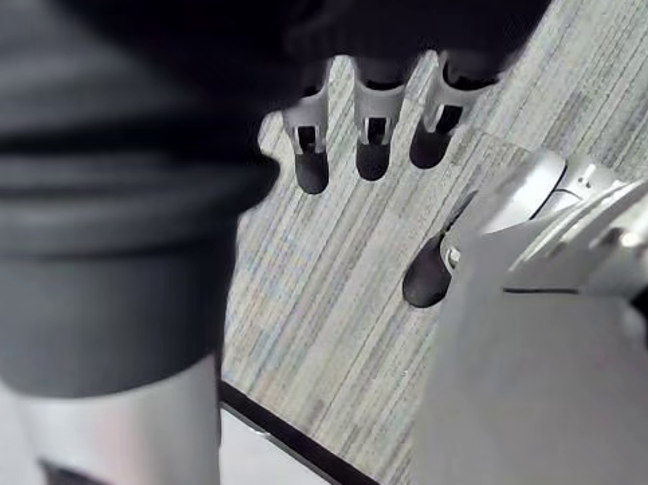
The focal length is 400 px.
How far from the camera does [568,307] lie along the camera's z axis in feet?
0.27

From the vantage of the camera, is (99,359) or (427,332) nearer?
(99,359)

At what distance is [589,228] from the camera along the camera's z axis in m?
0.10

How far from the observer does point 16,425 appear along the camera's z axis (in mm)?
490

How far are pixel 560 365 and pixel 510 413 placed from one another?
15mm

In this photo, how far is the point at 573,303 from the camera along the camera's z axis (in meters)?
0.08

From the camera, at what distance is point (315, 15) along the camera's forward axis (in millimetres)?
45

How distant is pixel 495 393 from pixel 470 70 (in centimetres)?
7.6

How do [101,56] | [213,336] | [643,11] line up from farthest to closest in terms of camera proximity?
1. [643,11]
2. [213,336]
3. [101,56]

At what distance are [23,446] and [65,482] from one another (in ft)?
1.85

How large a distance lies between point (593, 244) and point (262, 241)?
62.3 cm

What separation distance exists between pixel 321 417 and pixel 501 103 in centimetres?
54.4

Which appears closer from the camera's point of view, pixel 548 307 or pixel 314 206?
pixel 548 307

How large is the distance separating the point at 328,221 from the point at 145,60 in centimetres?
61.7

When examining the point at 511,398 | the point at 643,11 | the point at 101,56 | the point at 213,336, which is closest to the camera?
the point at 101,56

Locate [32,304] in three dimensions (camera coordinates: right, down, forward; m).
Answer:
(-0.033, 0.007, 0.045)

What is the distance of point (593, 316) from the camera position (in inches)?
2.99

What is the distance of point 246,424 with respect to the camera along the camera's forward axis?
0.65 meters

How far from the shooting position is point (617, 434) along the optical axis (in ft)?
0.20

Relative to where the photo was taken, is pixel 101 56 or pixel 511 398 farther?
pixel 511 398

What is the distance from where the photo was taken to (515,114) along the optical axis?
562mm

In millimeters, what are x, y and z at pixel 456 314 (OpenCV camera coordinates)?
(45, 24, 137)

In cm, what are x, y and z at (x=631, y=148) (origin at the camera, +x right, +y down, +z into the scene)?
(38.8, -11.9, 52.1)
